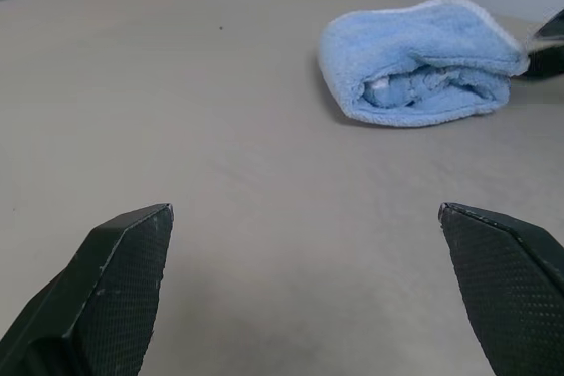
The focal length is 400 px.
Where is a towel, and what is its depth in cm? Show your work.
Location: (419, 62)
Edges: (323, 78), (522, 48)
Apparent size = √((522 − 323)² + (78 − 48)²) = 201 px
Real size ≈ 14.9 cm
Distance = focal length × real size / apparent size = 400 × 14.9 / 201 = 29.7 cm
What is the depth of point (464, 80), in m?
0.303
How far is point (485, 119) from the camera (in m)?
0.321
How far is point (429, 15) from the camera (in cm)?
32.3
